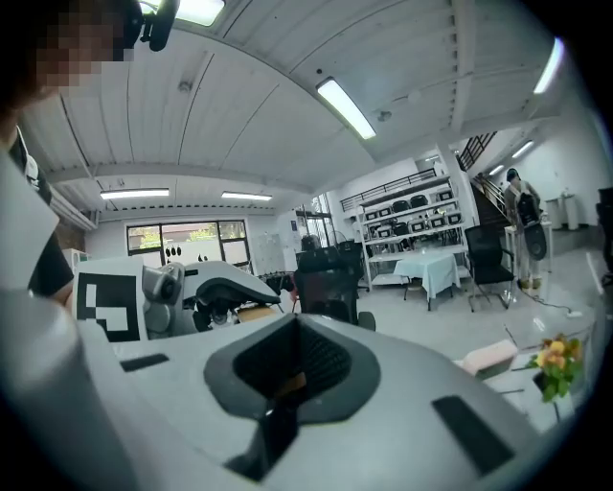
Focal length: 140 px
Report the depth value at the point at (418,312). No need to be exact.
about 60 inches
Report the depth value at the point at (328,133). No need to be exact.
about 76 inches
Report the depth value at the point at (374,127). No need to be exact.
about 72 inches
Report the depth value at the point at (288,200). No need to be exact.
about 177 inches
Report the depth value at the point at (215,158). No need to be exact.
about 77 inches
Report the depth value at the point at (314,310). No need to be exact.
about 42 inches
